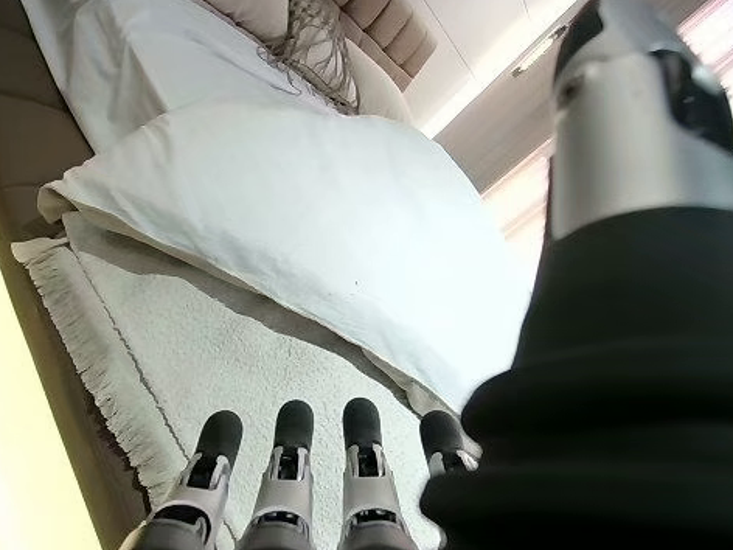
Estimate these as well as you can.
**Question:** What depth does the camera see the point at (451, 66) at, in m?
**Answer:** 2.939 meters

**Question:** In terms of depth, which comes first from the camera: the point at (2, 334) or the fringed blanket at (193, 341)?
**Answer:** the fringed blanket at (193, 341)

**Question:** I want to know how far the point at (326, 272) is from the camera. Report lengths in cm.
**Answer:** 58.6 centimeters

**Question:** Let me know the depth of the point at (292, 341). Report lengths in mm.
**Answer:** 565 millimeters

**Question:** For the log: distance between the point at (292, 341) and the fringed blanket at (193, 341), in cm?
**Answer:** 11.6 centimeters

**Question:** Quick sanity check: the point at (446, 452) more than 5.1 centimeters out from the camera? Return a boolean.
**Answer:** true

